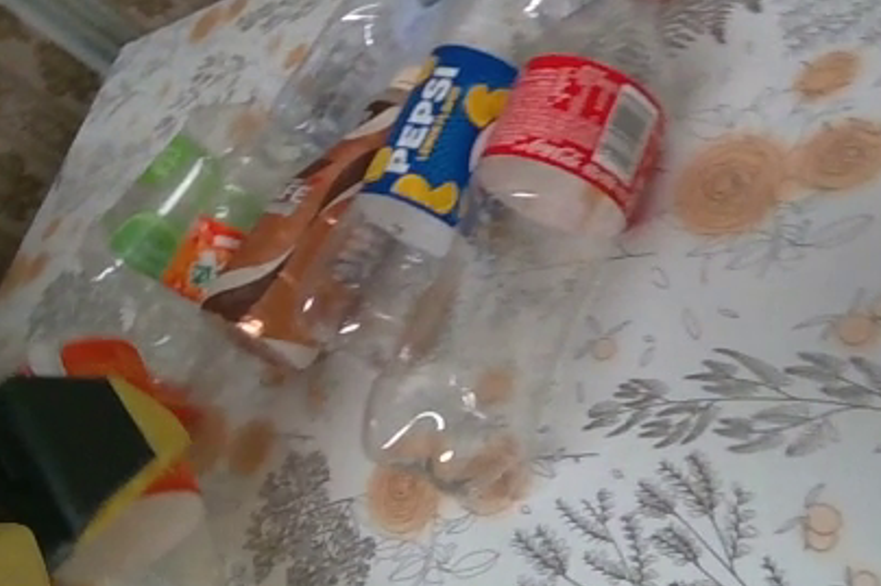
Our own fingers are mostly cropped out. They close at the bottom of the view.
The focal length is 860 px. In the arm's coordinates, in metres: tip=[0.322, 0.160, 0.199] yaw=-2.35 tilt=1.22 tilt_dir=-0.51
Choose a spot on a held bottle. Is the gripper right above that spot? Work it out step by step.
Held bottle: pixel (114, 552)
Where the gripper would land: below the image
Gap right in the image ≈ -0.218 m
Gap up in the image ≈ 0.074 m
Image right, in the arm's axes = (cos(yaw), sin(yaw)) = (cos(-2.35), sin(-2.35)) = (-0.703, -0.711)
Image up, in the arm's axes = (-sin(yaw), cos(yaw)) = (0.711, -0.703)
Move = gap right × image right + gap up × image up = -0.218 × (-0.703, -0.711) + 0.074 × (0.711, -0.703) = (0.206, 0.103) m
Goal = tip + move = (0.322, 0.160) + (0.206, 0.103) = (0.528, 0.263) m
Length of the move = √(0.206² + 0.103²) = 0.230 m
Lined up (within 0.02 m)? 0.230 ≥ 0.02, so no
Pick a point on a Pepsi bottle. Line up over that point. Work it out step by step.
Pepsi bottle: pixel (441, 127)
Where the gripper would land: below the image
Gap right in the image ≈ -0.093 m
Gap up in the image ≈ 0.229 m
Image right, in the arm's axes = (cos(yaw), sin(yaw)) = (cos(-2.35), sin(-2.35)) = (-0.703, -0.711)
Image up, in the arm's axes = (-sin(yaw), cos(yaw)) = (0.711, -0.703)
Move = gap right × image right + gap up × image up = -0.093 × (-0.703, -0.711) + 0.229 × (0.711, -0.703) = (0.228, -0.095) m
Goal = tip + move = (0.322, 0.160) + (0.228, -0.095) = (0.550, 0.065) m
Length of the move = √(0.228² + (-0.095)²) = 0.247 m
Lined up to begin with (within 0.02 m)? 0.247 ≥ 0.02, so no
